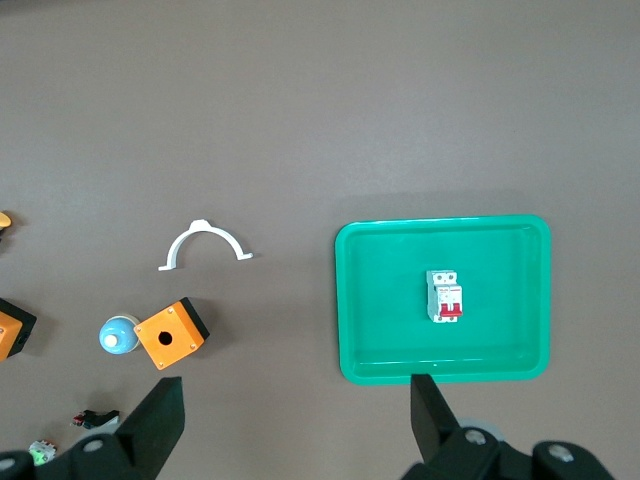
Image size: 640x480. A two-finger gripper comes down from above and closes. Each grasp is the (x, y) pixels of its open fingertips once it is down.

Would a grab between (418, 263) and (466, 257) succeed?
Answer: No

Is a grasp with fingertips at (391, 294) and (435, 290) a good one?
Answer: No

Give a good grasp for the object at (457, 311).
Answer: [[425, 294], [462, 299]]

